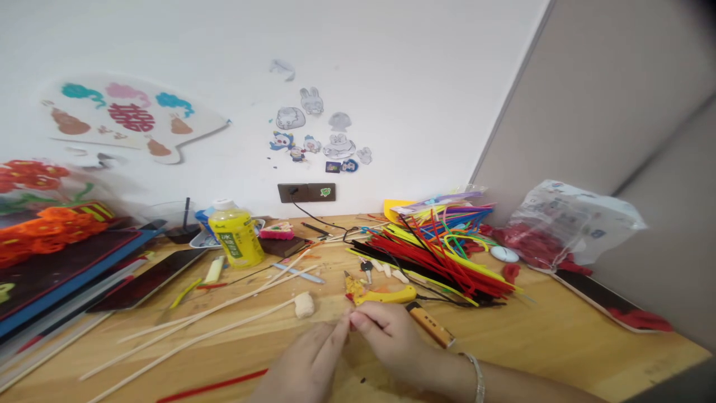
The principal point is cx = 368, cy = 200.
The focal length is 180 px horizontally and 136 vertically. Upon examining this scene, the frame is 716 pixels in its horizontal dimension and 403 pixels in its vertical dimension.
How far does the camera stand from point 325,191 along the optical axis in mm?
575

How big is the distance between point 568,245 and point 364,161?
52.9cm

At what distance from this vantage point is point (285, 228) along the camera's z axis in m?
0.460

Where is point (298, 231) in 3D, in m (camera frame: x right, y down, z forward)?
(-0.208, 0.123, 0.531)

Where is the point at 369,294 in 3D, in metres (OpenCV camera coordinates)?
(0.001, 0.223, 0.317)

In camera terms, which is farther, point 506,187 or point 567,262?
point 506,187

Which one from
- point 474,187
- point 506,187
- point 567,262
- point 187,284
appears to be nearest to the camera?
point 187,284

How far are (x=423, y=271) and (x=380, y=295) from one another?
121 mm

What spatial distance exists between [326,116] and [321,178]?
0.222 m

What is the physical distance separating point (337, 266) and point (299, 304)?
0.400 ft

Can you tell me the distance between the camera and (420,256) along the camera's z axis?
41.5 centimetres

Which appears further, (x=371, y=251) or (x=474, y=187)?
(x=474, y=187)

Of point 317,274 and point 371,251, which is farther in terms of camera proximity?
point 371,251

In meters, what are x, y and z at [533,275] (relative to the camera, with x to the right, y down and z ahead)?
(0.393, 0.237, 0.425)

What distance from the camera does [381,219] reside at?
624 mm

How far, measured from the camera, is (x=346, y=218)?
0.625 metres

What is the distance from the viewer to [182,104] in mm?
381

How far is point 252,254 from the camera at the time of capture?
382 mm

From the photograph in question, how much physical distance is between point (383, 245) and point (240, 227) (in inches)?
12.55

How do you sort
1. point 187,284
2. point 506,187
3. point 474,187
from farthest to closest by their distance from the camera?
point 474,187 > point 506,187 > point 187,284

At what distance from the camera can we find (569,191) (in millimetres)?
407

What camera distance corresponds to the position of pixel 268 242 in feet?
1.440

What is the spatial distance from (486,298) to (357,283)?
0.253 metres
